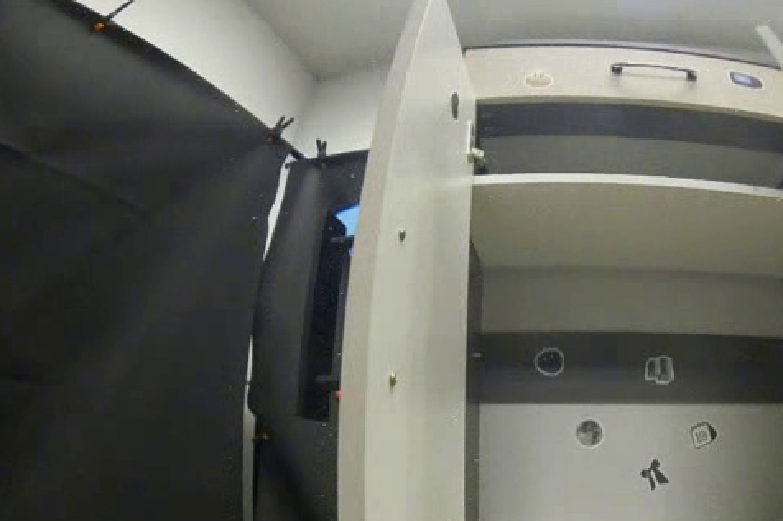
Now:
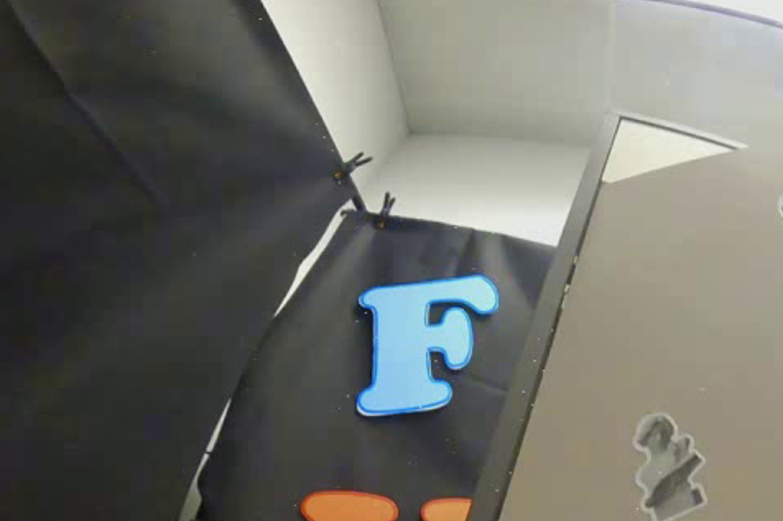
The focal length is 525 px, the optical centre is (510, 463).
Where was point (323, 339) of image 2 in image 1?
[309, 264]
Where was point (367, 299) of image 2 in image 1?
[336, 220]
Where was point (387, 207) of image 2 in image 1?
[322, 150]
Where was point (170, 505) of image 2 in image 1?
[233, 431]
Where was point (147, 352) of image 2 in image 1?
[176, 319]
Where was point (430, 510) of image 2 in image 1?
hidden
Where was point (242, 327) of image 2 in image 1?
[241, 278]
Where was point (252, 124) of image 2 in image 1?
[185, 129]
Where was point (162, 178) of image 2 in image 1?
[135, 192]
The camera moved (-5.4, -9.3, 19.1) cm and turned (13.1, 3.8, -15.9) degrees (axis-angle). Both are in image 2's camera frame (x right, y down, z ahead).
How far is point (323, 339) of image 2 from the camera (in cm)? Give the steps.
Match in image 1: (309, 264)
Lens distortion: too large to triangulate
Estimated depth ≈ 86.2 cm
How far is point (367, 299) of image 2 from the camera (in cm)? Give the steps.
Match in image 1: (336, 220)
Lens distortion: too large to triangulate
Estimated depth ≈ 90.1 cm
